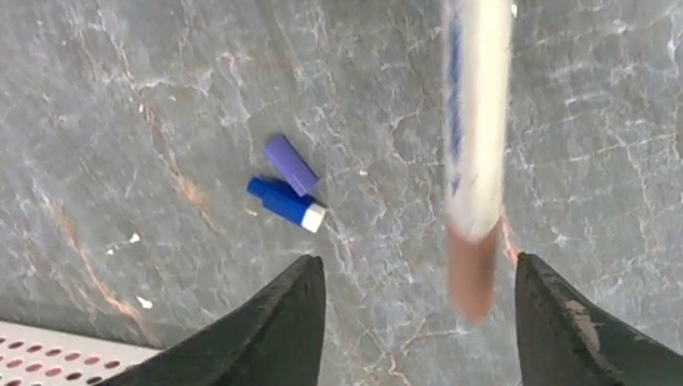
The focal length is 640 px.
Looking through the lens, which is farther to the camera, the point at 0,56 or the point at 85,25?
the point at 0,56

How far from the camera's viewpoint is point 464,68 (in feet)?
0.37

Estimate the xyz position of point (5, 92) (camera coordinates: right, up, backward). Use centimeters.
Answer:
(-18.5, 5.6, -38.2)

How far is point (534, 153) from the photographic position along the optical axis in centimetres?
27.7

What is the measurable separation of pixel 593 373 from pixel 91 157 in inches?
13.73

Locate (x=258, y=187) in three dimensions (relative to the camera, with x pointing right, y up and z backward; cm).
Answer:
(-4.1, 0.3, -33.3)

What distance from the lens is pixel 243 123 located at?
33.0cm

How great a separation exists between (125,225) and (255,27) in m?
0.16

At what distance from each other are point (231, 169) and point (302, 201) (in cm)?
4.5

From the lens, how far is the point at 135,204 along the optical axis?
0.38m

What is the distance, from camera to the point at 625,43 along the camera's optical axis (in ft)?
0.80

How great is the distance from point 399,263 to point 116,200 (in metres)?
0.17

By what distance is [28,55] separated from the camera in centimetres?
36.3

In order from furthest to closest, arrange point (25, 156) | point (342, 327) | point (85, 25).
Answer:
point (25, 156) > point (342, 327) > point (85, 25)

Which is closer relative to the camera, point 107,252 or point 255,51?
point 255,51

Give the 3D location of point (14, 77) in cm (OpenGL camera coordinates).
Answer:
(-17.7, 6.3, -37.4)

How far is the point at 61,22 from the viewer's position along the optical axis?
345mm

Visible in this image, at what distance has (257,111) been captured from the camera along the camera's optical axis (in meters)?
0.32

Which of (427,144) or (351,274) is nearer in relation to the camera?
(427,144)

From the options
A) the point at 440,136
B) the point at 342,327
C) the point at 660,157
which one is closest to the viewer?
the point at 660,157

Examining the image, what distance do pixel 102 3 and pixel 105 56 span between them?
0.03m

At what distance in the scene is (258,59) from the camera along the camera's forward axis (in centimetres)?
31.1

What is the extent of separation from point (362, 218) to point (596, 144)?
0.399 feet
